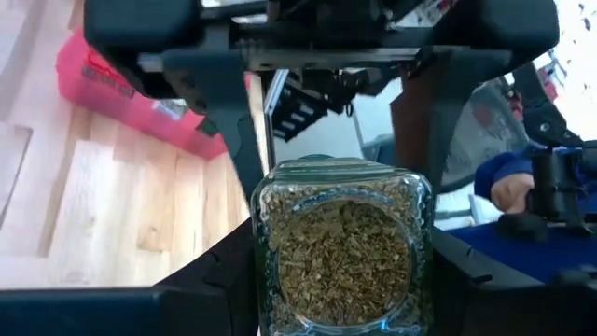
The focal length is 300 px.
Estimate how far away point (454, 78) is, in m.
0.12
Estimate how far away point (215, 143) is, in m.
0.48
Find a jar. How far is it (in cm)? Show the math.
Location: (340, 209)
Edge pixels: (255, 245), (430, 245)
Span in pixels = 430 − 255 = 175 px
Real span ≈ 4.3 cm
Distance = focal length × real span / span in pixels = 300 × 4.3 / 175 = 7.4 cm
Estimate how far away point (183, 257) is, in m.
0.43
